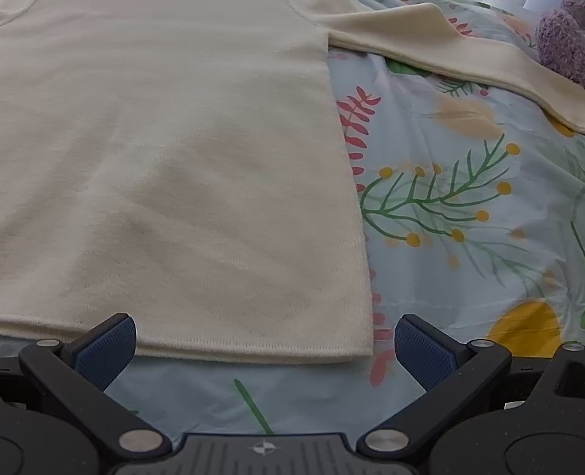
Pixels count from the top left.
What's the z-distance of point (561,171) from the camera?
Somewhere near 32.6 cm.

Depth estimate for point (103,31), please.
About 35.5 cm from the camera.

From where this photo was taken, how far away is point (222,398)?
About 20.7 cm from the camera.

Depth of point (324,269) from the viewer?
Approximately 25.5 cm.

